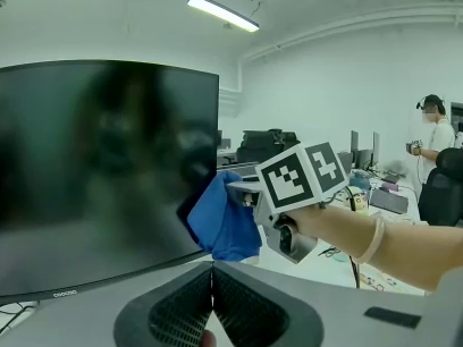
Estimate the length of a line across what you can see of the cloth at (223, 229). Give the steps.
Real size ≈ 14.9 cm
Edges: (209, 184), (234, 261)
Apparent size = sqrt((234 - 209)^2 + (261 - 184)^2) = 81 px
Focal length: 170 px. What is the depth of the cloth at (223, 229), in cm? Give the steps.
Depth = focal length * real size / apparent size = 170 * 14.9 / 81 = 31.3 cm
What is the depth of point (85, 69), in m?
0.170
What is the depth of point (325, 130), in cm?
237.3
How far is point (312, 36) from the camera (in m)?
2.011
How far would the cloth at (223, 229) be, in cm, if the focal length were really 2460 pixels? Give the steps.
Depth = focal length * real size / apparent size = 2460 * 14.9 / 81 = 452.5 cm
